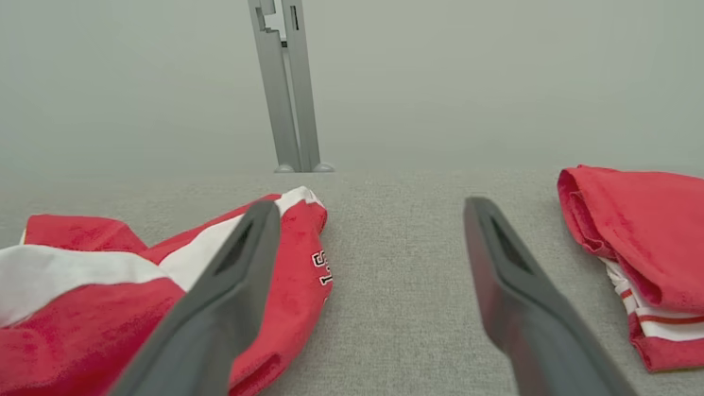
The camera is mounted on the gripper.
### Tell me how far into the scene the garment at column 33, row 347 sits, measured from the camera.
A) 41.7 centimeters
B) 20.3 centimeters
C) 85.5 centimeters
B

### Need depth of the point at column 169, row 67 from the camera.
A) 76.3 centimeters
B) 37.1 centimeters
A

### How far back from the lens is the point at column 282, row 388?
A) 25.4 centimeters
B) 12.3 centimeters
A

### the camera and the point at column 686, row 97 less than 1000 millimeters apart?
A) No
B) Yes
B

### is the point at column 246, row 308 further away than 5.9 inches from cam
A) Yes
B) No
B

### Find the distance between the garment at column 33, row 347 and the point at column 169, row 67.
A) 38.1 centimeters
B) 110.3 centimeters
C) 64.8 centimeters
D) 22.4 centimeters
C

